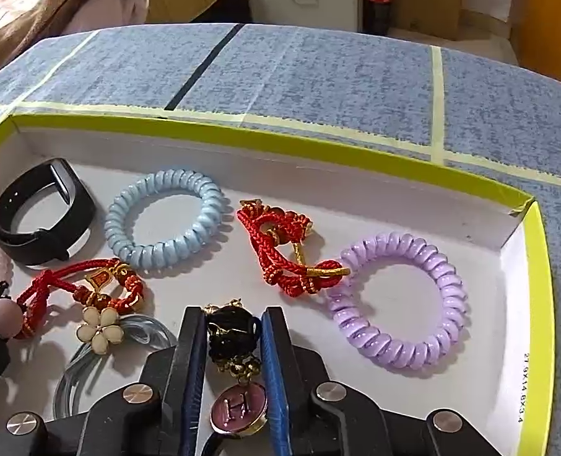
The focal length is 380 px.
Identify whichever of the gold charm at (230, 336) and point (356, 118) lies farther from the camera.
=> Point (356, 118).
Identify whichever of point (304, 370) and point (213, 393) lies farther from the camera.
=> Point (213, 393).
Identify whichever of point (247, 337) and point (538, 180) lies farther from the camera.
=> Point (538, 180).
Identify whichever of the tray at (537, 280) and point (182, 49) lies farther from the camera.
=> Point (182, 49).
